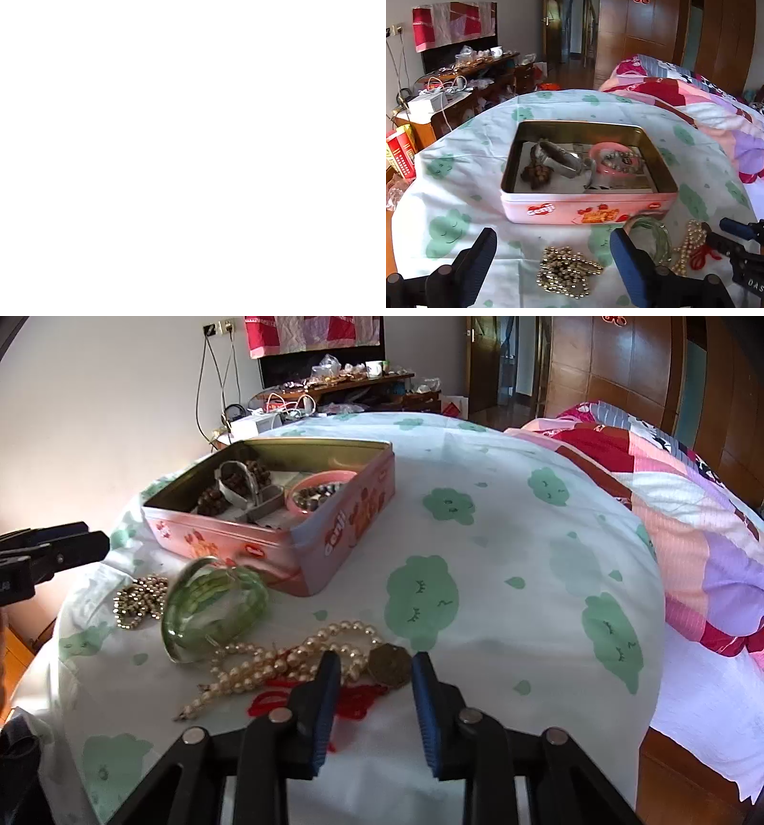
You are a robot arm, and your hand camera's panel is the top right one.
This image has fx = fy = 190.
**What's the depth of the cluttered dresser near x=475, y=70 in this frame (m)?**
About 1.100 metres.

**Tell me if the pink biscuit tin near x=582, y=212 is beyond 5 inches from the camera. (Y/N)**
Y.

